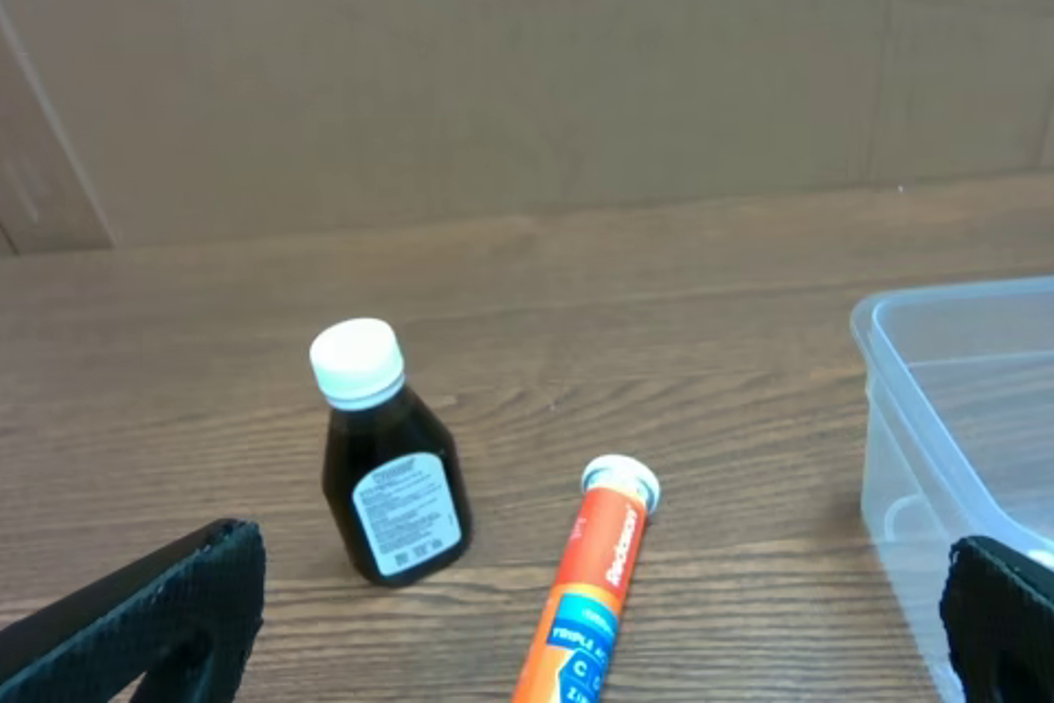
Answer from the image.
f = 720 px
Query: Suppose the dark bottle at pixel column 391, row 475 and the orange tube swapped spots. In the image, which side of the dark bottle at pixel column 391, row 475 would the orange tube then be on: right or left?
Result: left
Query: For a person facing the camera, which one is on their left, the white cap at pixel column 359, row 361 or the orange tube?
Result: the orange tube
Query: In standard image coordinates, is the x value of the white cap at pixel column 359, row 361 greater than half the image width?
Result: no
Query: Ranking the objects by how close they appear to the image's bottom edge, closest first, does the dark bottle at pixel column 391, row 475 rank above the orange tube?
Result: no
